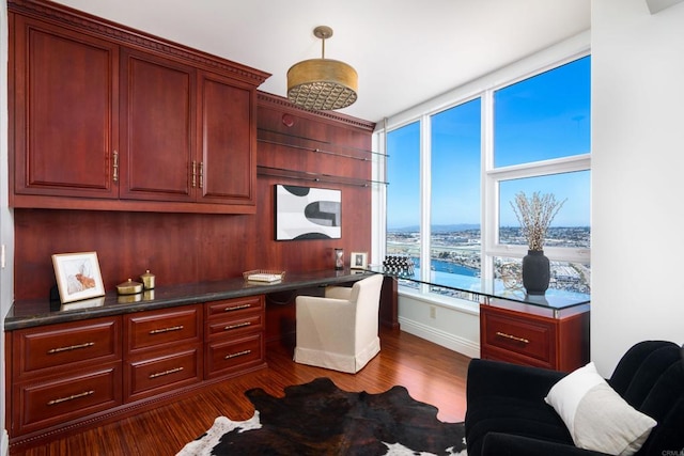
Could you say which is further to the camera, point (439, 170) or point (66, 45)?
point (439, 170)

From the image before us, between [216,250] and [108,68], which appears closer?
[108,68]

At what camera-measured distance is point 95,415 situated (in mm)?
2123

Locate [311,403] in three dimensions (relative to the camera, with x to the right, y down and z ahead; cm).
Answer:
(-21, 122, 238)

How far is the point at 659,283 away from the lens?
1.65 meters

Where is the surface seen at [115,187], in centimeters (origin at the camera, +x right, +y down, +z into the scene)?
(-156, -28, 236)

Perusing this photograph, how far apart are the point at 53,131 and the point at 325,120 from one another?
2578 millimetres

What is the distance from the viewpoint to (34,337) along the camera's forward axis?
1922mm

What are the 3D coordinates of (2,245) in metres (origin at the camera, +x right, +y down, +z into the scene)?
(-1.79, 0.09, 1.80)

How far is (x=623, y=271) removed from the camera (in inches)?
70.2

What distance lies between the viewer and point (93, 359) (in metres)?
2.12

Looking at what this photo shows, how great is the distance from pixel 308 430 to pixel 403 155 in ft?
10.6

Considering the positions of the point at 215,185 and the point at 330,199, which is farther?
the point at 330,199

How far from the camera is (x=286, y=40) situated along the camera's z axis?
2.53m

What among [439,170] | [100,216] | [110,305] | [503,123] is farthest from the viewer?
[439,170]

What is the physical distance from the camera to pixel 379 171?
4543mm

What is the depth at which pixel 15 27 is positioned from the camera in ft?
6.57

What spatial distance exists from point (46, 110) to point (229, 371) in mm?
2177

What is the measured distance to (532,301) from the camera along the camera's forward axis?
2125 mm

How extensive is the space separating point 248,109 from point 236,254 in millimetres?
1359

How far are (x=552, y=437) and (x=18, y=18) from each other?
3.47 metres

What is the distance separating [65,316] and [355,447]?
1.84 m

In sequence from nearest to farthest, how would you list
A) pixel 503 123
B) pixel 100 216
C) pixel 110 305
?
pixel 110 305 → pixel 100 216 → pixel 503 123
